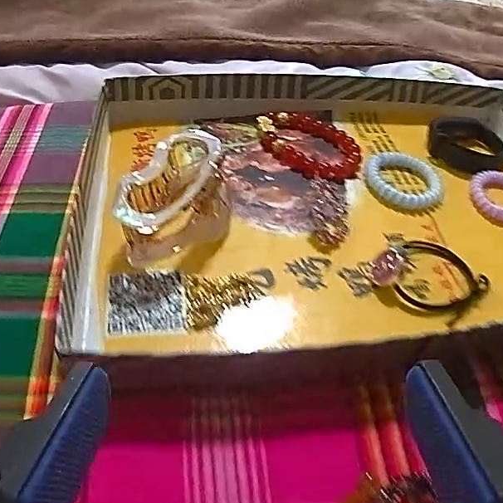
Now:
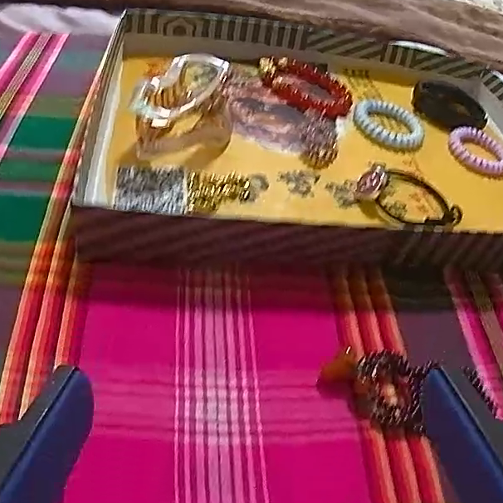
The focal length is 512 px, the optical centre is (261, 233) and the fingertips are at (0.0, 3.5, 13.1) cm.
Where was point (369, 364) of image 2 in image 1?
[392, 490]
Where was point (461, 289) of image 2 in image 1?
[490, 375]
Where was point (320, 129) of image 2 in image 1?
[328, 199]
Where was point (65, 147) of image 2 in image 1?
[52, 254]
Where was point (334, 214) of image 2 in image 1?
[348, 311]
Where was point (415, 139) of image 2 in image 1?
[433, 195]
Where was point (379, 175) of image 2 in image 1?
[396, 255]
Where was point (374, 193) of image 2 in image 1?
[392, 278]
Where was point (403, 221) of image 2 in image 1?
[425, 306]
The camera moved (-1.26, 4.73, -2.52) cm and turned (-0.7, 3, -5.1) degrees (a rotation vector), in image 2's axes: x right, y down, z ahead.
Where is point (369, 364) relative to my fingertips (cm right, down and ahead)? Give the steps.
Same point in image 1: (392, 490)
Lens distortion: too large to triangulate
Depth by eye ≈ 20.5 cm
Right of the camera ≈ 4.5 cm
Down from the camera ≈ 5.5 cm
From the fingertips = (right, down, depth) - fingertips = (4.5, 5.5, 20.5) - (0.0, 3.5, 13.1) = (4.5, 2.0, 7.4) cm
Between the fingers? no
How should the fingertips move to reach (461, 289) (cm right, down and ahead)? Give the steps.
Same point in image 1: (490, 375)
Lens distortion: too large to triangulate
Depth by eye ≈ 25.8 cm
Right of the camera ≈ 10.7 cm
Down from the camera ≈ 3.0 cm
From the fingertips = (right, down, depth) - fingertips = (10.7, 3.0, 25.8) - (0.0, 3.5, 13.1) = (10.7, -0.5, 12.7) cm
Between the fingers? no
